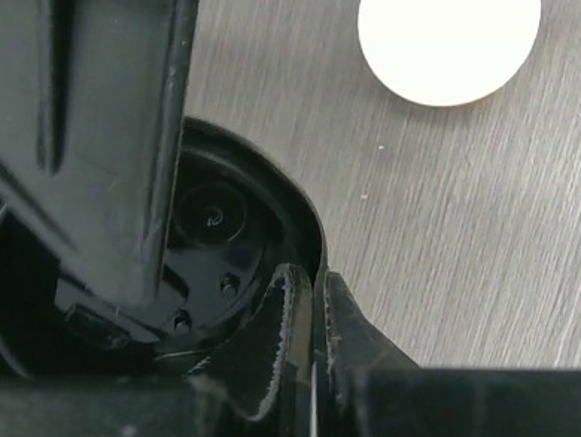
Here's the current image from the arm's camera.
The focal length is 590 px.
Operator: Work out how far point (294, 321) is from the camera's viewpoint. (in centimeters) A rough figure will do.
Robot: ~11 cm.
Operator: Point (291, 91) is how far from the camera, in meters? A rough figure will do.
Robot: ~0.41 m.
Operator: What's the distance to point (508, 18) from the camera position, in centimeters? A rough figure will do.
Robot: ~27 cm.
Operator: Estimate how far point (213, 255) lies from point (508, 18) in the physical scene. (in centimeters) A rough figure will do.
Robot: ~20 cm.
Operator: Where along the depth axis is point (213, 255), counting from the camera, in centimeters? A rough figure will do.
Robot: ~15 cm.
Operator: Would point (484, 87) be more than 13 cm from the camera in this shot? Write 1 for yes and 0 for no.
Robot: 1
